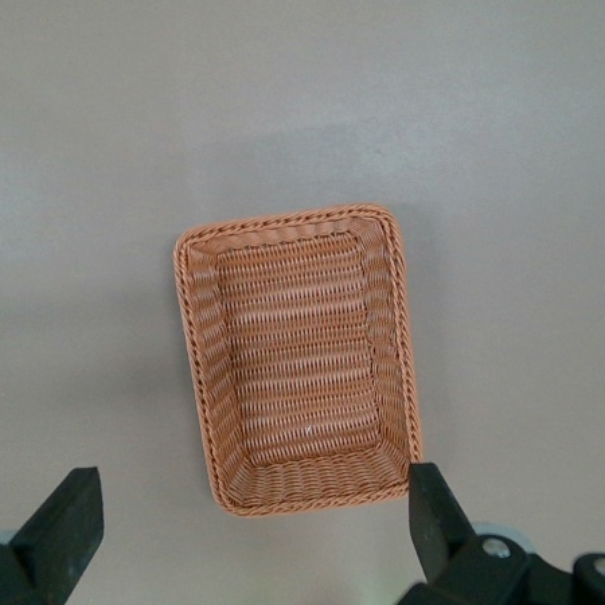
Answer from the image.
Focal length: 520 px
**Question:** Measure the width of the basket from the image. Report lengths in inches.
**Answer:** 9.2 in

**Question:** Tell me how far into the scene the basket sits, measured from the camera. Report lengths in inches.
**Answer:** 23.3 in

